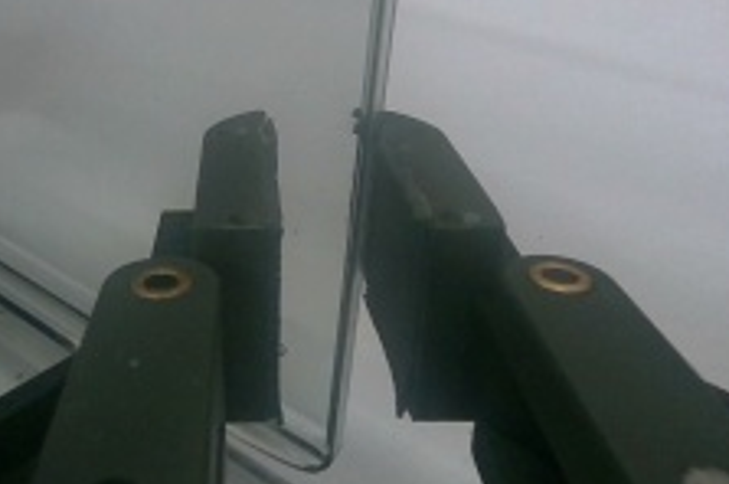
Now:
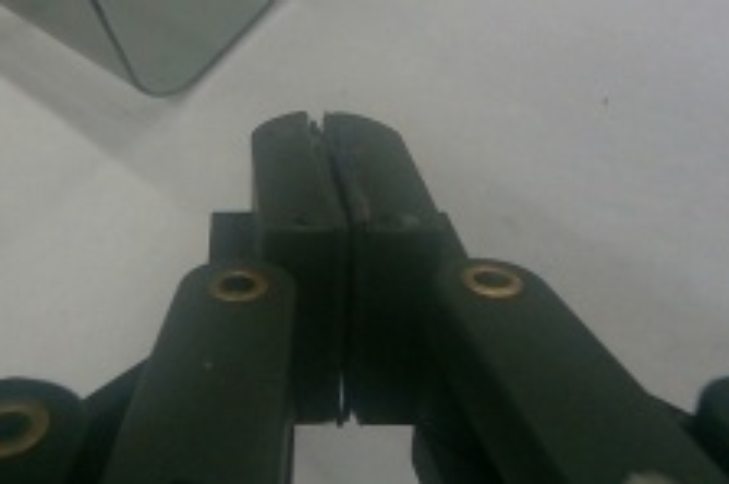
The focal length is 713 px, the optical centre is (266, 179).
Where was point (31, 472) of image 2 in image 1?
on the gripper
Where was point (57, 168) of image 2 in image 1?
out of view
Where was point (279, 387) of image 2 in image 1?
on the gripper
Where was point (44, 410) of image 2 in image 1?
on the gripper
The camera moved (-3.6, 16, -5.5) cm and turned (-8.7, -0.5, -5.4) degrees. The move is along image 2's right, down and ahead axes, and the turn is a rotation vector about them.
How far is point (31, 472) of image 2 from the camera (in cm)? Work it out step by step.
Match in image 1: it moves with the camera, so can't triangulate
Depth: about 5.3 cm
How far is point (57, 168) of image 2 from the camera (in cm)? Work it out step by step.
Match in image 1: out of view, so can't triangulate
Depth: about 18.0 cm
